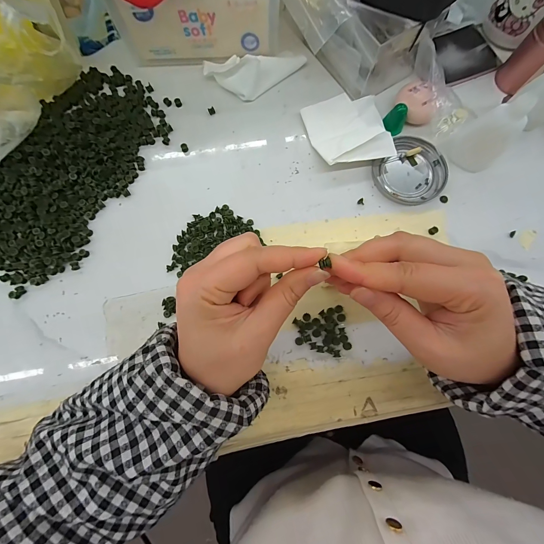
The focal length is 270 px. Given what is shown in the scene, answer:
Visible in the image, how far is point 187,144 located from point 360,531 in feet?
1.25

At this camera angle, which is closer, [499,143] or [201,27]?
[499,143]

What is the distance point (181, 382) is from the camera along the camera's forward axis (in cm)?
15.3

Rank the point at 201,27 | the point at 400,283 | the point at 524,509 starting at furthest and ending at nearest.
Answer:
1. the point at 201,27
2. the point at 524,509
3. the point at 400,283

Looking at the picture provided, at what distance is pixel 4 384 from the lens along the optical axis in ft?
0.84

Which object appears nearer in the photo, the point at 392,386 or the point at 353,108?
the point at 392,386

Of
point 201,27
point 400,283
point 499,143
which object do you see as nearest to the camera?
point 400,283

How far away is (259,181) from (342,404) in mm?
242

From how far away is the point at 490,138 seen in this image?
268 millimetres

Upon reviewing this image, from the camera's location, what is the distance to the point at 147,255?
28.2 cm

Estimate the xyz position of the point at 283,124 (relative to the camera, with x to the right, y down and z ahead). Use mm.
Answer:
(14, -171, 317)

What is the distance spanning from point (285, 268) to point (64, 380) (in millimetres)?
247

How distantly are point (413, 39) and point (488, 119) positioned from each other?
0.11m

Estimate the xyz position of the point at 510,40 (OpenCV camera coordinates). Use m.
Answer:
(0.288, -0.279, 0.326)

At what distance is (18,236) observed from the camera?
0.28 meters

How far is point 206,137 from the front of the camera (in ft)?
1.03

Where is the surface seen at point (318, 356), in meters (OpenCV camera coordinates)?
(0.045, 0.081, 0.262)

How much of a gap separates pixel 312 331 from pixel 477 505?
171mm

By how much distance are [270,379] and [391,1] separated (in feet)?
1.25

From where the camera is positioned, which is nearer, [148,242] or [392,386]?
[392,386]

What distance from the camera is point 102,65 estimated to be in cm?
33.2

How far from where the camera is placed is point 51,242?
274 mm

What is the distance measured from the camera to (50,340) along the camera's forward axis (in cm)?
26.7
